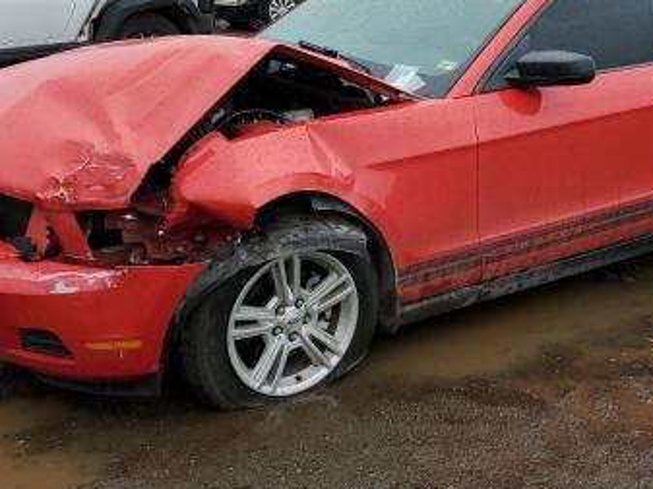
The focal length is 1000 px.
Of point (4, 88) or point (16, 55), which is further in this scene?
point (16, 55)

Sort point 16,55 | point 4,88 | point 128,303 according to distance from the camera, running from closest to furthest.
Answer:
point 128,303
point 4,88
point 16,55

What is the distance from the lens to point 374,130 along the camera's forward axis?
3583mm

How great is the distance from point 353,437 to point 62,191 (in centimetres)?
125

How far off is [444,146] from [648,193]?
3.91 feet

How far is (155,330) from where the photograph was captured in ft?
10.8

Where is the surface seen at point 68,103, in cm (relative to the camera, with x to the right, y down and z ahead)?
(-91, -50, 355)

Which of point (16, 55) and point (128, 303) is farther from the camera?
point (16, 55)

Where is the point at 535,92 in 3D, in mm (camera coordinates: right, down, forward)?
(831, -604, 3905)

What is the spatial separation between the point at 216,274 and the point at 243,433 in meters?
0.56

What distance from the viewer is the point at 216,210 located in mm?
3208

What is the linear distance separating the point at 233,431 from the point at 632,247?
203 centimetres

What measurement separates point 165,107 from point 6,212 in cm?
71

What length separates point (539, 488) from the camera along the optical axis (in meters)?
3.12

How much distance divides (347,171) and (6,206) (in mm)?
1211

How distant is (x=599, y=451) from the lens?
3309mm

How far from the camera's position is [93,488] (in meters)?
3.17

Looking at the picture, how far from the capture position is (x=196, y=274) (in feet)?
10.8

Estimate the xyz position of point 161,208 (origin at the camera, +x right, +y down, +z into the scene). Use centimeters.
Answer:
(-54, -12, 334)

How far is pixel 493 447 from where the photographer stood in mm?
3347

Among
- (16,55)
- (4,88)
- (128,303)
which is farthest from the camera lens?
(16,55)

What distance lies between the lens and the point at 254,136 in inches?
134

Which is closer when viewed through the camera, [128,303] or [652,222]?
[128,303]
